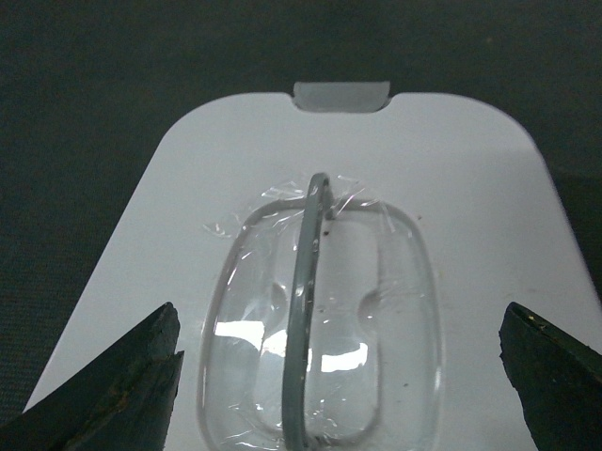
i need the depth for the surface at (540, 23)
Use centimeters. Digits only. 33.5
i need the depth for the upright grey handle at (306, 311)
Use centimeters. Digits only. 12.5
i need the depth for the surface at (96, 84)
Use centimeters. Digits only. 33.6
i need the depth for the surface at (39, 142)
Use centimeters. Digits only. 29.2
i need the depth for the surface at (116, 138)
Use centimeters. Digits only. 28.7
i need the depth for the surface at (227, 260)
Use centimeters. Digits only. 18.5
